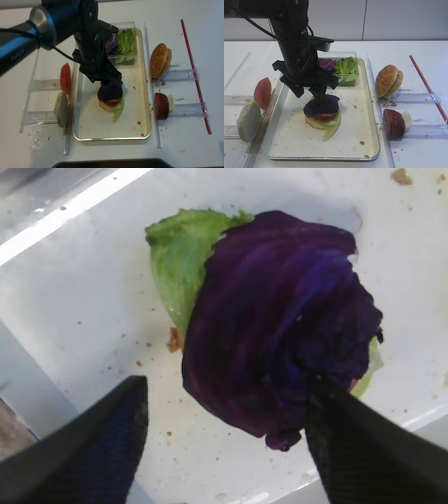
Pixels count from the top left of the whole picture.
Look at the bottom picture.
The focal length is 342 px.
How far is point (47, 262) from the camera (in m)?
0.160
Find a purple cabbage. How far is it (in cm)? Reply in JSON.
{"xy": [280, 326], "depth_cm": 12.9}
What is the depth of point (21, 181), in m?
0.147
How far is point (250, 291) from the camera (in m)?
0.132
